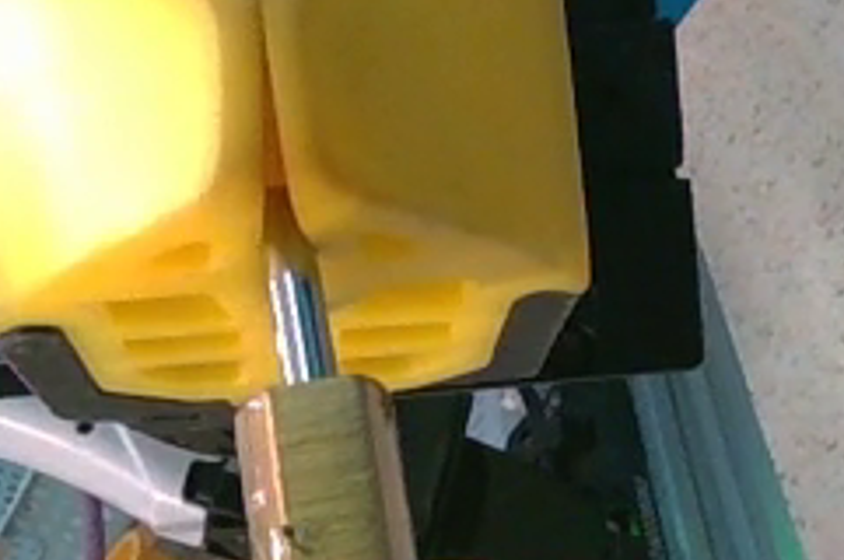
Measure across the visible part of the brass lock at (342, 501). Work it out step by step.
Actual span ≈ 1.1 cm
Edge pixels: (247, 518), (405, 490)
Apparent span = √((405 - 247)² + (518 - 490)²) = 160 px
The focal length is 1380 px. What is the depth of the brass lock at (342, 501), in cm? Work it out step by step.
Depth = focal length · actual span / apparent span = 1380 · 1.1 / 160 = 9.5 cm
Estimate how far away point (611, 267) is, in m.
0.167
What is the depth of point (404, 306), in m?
0.111
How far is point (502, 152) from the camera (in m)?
0.103
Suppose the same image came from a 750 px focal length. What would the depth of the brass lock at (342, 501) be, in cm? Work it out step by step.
Depth = focal length · actual span / apparent span = 750 · 1.1 / 160 = 5.2 cm
